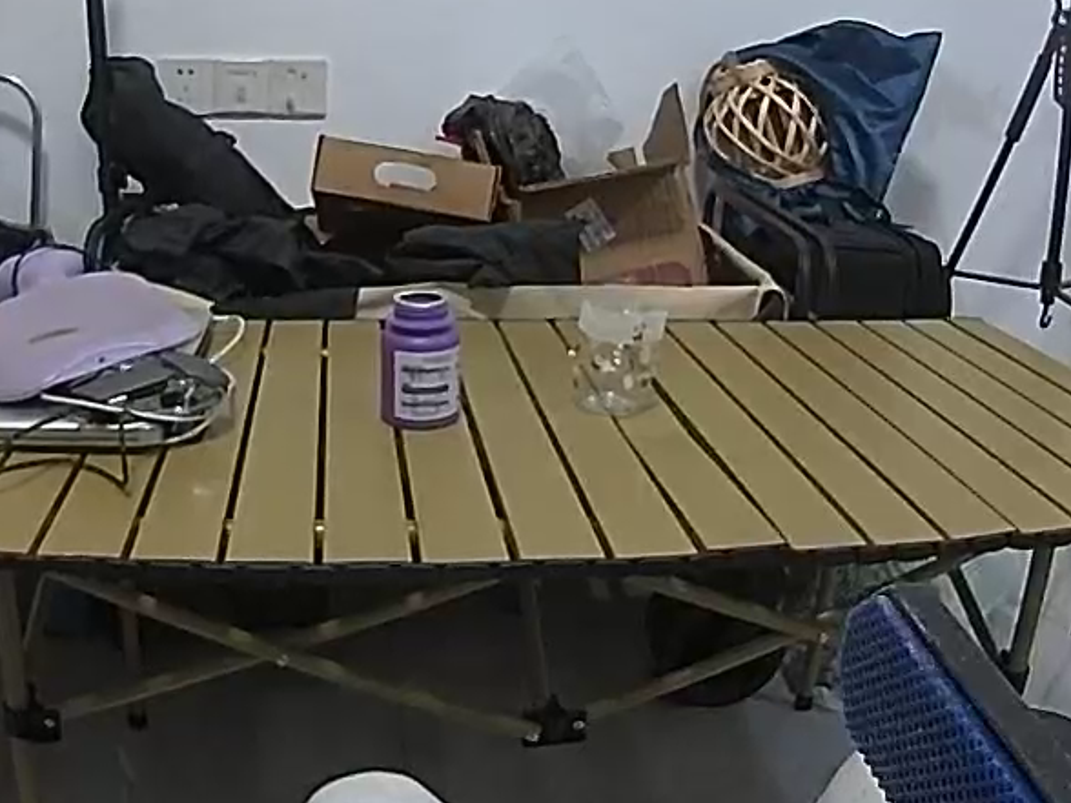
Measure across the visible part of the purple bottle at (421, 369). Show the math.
Physical size ≈ 11.0 cm
Opposite edges: (421, 290), (421, 430)
Size in pixels = 430 - 290 = 140 px
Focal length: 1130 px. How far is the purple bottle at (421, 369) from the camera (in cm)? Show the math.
Distance from the camera = focal length * physical size / size in pixels = 1130 * 11.0 / 140 = 88.8 cm
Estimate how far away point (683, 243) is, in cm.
128.1
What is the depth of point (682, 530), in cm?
70.4
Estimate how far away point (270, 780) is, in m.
1.14
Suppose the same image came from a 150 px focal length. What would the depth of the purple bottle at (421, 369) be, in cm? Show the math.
Distance from the camera = focal length * physical size / size in pixels = 150 * 11.0 / 140 = 11.8 cm
